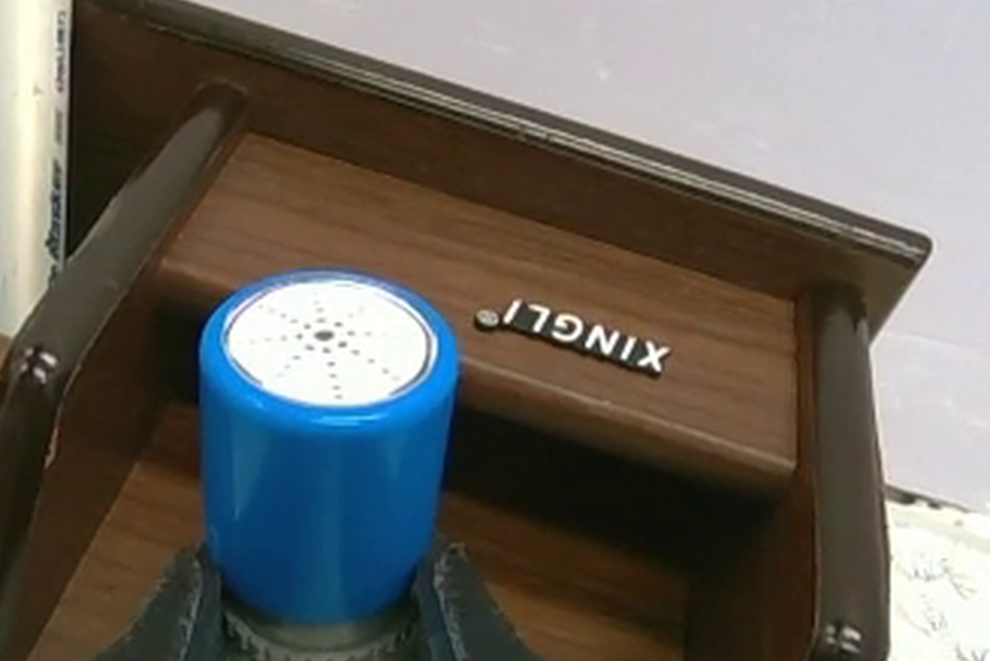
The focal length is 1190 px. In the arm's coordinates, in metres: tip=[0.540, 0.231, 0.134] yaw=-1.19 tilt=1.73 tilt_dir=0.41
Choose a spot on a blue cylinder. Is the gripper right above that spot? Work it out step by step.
Blue cylinder: pixel (330, 369)
Where the gripper would land: (325, 573)
Error right in the image ≈ -0.007 m
Error up in the image ≈ -0.008 m (measured in the arm's xy plane; from this camera angle, the point appears above the landing spot)
Image right, in the arm's axes = (cos(yaw), sin(yaw)) = (cos(-1.19), sin(-1.19)) = (0.372, -0.928)
Image up, in the arm's axes = (-sin(yaw), cos(yaw)) = (0.928, 0.372)
Move = error right * image right + error up * image up = -0.007 * (0.372, -0.928) + (-0.008) * (0.928, 0.372) = (-0.010, 0.004) m
New position = tip + move = (0.540, 0.231) + (-0.010, 0.004) = (0.530, 0.235) m
Distance to move = sqrt((-0.010)^2 + 0.004^2) = 0.011 m
Lined up (within 0.02 m)? 0.011 < 0.02, so yes
